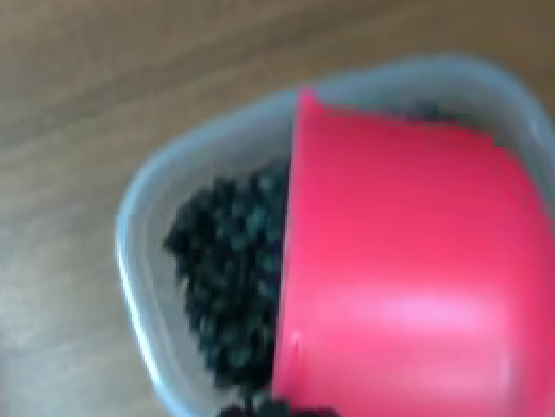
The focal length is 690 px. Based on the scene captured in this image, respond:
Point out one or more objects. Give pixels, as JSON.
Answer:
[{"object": "pink scoop", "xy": [417, 307]}]

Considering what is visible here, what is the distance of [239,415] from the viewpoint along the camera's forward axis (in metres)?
0.087

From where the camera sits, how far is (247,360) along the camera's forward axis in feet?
0.866

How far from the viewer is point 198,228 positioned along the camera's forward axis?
0.272 m

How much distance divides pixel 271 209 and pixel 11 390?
16.4 centimetres

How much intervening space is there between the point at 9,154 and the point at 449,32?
22.3 centimetres

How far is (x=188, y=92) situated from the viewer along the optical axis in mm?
335

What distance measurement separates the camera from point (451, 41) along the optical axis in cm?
31.9

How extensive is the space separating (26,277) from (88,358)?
0.050m

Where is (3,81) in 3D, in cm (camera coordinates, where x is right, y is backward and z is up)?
(-14.0, -35.1, 6.5)

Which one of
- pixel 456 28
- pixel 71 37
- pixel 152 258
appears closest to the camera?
pixel 152 258

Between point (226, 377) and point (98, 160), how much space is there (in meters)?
0.133

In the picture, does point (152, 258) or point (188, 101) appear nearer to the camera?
point (152, 258)

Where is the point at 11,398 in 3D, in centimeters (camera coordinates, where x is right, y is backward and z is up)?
(-12.6, -33.0, -9.0)

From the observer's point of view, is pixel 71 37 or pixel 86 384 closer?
pixel 86 384

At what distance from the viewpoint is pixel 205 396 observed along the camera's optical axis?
0.864ft

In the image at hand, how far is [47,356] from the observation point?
0.330 m

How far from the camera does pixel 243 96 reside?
331 millimetres
